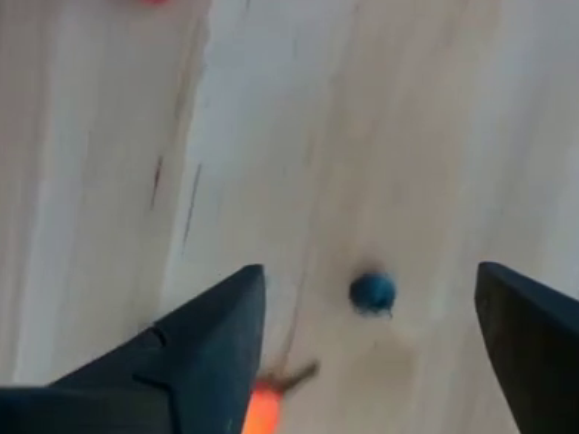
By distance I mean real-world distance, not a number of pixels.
Estimate the distance that separates the spot at pixel (453, 224) and the spot at pixel (391, 225). Roughly is fine. Say it as you would aloud. two centimetres
How far off is the spot at pixel (279, 224) from the spot at pixel (563, 185)? Roughly is fine. Say it as you would aloud. ten centimetres
For this image, is the spot at pixel (415, 185) less than 10 centimetres away from the camera? Return a boolean. false
For the log: distance between the spot at pixel (449, 17) and the spot at pixel (527, 261)? Roughly is fine. Say it as you would aloud. nine centimetres
distance from camera to the spot at pixel (391, 225)? Roughly is fine. Say it as you would aloud. sixteen centimetres
Depth to the spot at pixel (449, 17), please. Roughly is fine. Say it as you would aloud. fifteen centimetres
Range to the spot at pixel (279, 224)? Roughly is fine. Say it as you would aloud. sixteen centimetres
